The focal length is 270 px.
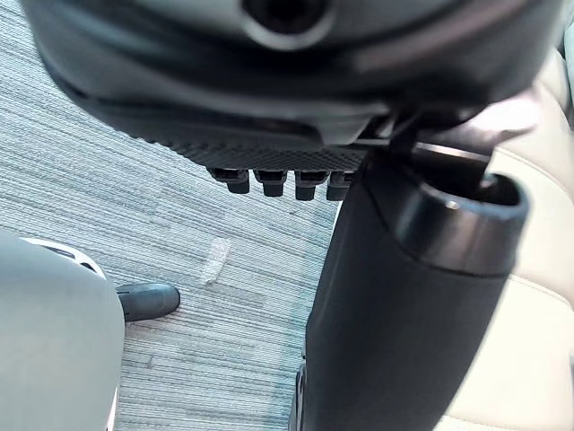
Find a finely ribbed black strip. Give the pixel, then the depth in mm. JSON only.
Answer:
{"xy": [268, 151], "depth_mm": 67}

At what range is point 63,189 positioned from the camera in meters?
0.513

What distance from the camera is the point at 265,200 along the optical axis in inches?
26.61

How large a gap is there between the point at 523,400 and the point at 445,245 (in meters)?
0.460

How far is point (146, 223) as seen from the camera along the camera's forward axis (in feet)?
1.846

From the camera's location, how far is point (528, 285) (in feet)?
1.283

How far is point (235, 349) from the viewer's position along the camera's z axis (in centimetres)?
60.5

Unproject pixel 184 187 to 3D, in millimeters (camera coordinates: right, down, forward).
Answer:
(-257, -95, 602)

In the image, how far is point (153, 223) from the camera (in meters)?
0.568

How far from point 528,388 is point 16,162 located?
0.915m

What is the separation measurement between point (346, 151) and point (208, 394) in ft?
2.171

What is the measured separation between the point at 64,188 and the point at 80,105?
61.9 cm

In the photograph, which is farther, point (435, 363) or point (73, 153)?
point (73, 153)

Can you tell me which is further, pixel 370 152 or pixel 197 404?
pixel 197 404

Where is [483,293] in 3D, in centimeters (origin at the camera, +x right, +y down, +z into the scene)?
(3.8, 1.3, 5.5)

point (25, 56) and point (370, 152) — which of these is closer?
point (370, 152)

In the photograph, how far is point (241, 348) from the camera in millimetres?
610

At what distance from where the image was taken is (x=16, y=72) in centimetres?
51.0
